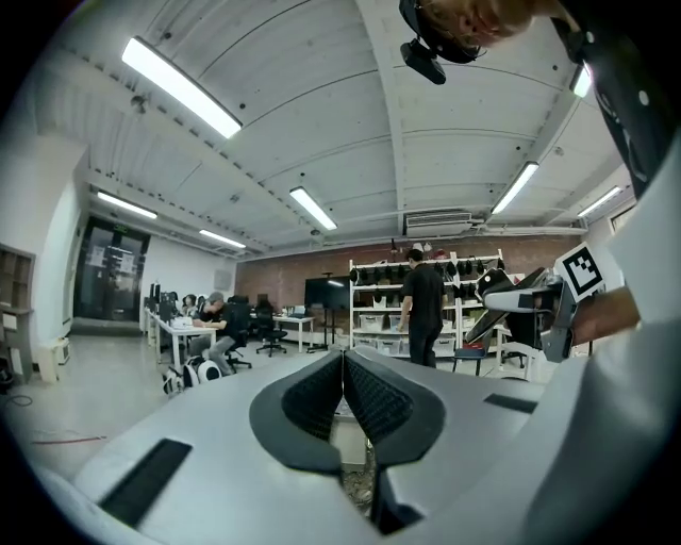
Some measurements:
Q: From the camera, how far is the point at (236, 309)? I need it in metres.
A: 2.33 m
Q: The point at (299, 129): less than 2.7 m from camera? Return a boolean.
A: true
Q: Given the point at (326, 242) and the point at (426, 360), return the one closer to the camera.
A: the point at (426, 360)
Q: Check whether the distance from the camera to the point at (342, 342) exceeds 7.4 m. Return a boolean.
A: false
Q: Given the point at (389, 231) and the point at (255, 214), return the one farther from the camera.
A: the point at (389, 231)
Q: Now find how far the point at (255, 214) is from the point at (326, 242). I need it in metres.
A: 1.91 m
